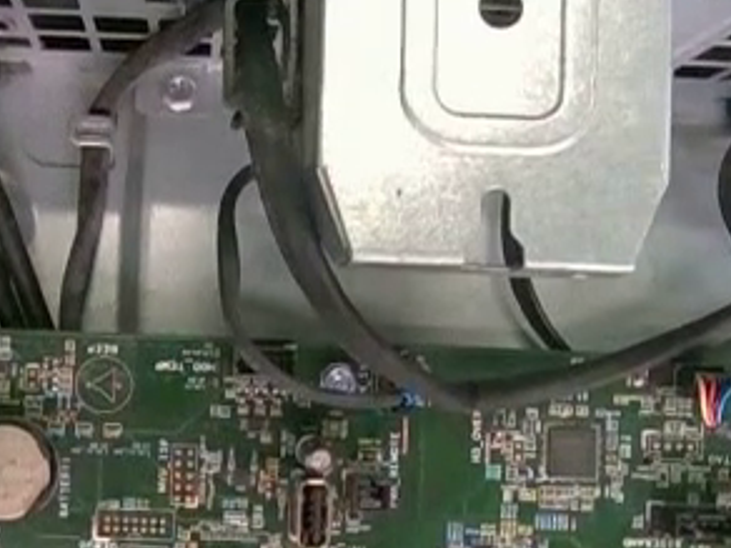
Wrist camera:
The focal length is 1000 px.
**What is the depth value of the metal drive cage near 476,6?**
Somewhere near 14.2 centimetres.

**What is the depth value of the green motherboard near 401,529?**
Somewhere near 21.7 centimetres.

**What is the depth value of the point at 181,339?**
Somewhere near 21.2 centimetres.

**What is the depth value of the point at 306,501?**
Somewhere near 20.2 centimetres.

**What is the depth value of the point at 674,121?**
Somewhere near 25.3 centimetres.

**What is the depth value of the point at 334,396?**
Somewhere near 21.3 centimetres.

